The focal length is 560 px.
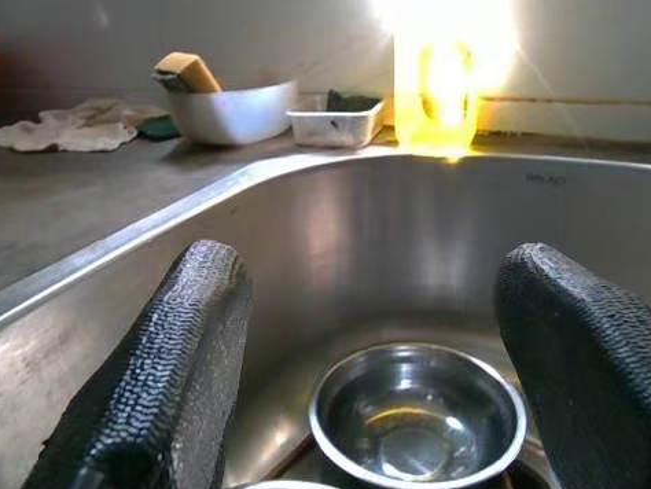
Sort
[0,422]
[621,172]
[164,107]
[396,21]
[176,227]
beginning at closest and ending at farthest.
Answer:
[0,422] → [176,227] → [621,172] → [396,21] → [164,107]

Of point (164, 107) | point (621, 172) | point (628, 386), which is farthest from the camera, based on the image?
point (164, 107)

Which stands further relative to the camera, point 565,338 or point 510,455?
point 510,455

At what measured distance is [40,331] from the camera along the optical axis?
0.934ft

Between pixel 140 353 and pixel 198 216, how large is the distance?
33.3 centimetres

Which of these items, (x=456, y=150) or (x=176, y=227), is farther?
(x=456, y=150)

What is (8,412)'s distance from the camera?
0.268m

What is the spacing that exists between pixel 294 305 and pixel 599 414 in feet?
1.396

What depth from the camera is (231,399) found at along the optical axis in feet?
0.286

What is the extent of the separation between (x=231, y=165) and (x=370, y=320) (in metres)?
0.192

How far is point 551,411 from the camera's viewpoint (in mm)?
84

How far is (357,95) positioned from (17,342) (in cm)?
40.4

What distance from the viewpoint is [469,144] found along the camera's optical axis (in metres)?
0.499

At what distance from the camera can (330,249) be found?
1.636 ft

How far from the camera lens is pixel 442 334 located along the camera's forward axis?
0.524 m

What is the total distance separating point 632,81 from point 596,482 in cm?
47.5

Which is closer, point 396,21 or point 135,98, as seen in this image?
point 396,21

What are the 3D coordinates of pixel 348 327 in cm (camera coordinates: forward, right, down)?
(52.3, 2.1, 7.6)

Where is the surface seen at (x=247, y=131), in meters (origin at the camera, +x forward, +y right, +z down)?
(0.531, -0.075, -0.109)

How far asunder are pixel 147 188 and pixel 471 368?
305 millimetres

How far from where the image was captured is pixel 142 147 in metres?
0.578

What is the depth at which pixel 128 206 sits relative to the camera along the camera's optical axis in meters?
0.408

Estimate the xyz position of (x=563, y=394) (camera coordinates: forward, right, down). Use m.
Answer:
(0.079, 0.033, 0.021)
